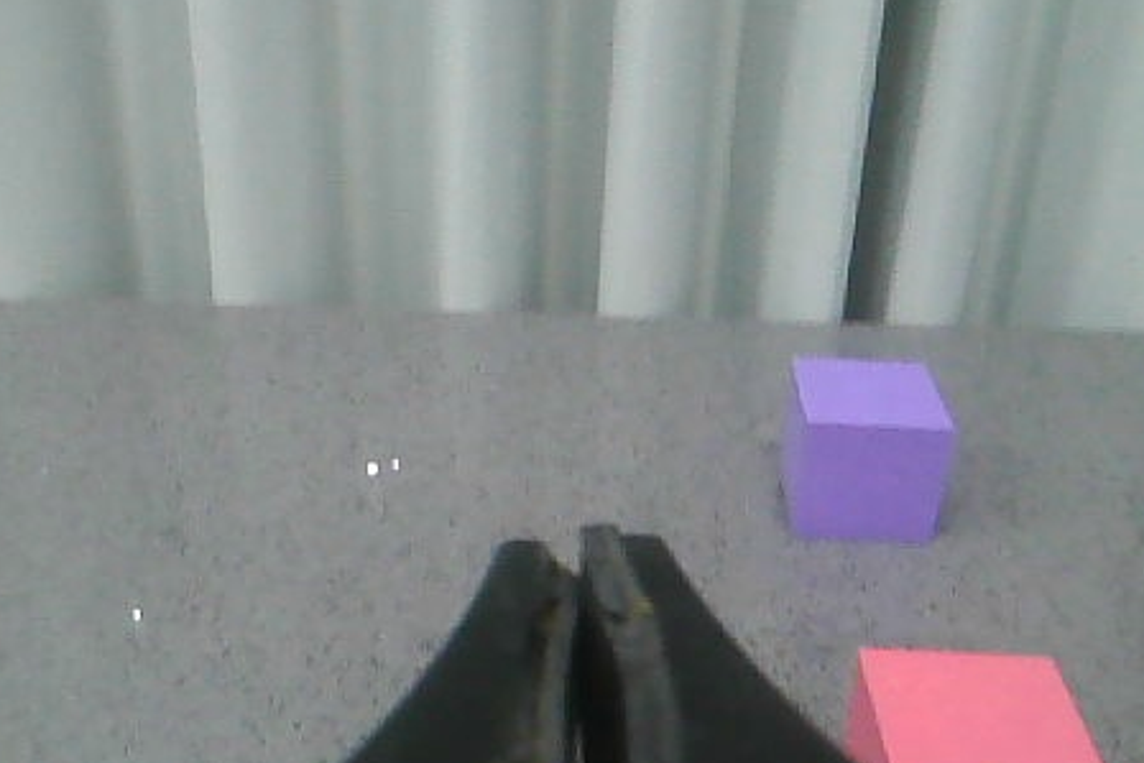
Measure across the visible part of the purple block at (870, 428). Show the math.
Physical size ≈ 7.9 cm
Edges: (864, 540), (874, 362)
Size in the image = √((874 - 864)² + (540 - 362)²) = 178 px
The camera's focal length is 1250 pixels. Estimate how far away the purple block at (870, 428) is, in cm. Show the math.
Distance = focal length × physical size / size in the image = 1250 × 7.9 / 178 = 55.5 cm
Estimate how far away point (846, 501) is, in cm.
53.7
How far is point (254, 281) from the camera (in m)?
0.75
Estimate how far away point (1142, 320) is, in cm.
75.9
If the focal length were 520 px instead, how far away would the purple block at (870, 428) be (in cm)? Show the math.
Distance = focal length × physical size / size in the image = 520 × 7.9 / 178 = 23.1 cm
